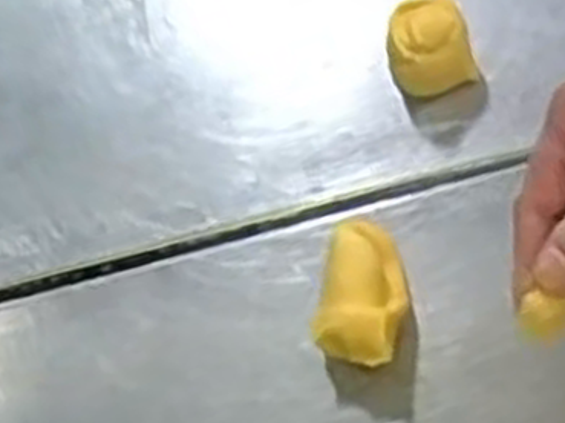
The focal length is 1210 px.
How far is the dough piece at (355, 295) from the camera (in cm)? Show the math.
Opposite edges: (379, 225), (350, 368)
Actual span ≈ 7.1 cm
Apparent span = √((379 − 350)² + (368 − 225)²) = 146 px
Distance from the camera = focal length × actual span ÷ apparent span = 1210 × 7.1 ÷ 146 = 58.8 cm
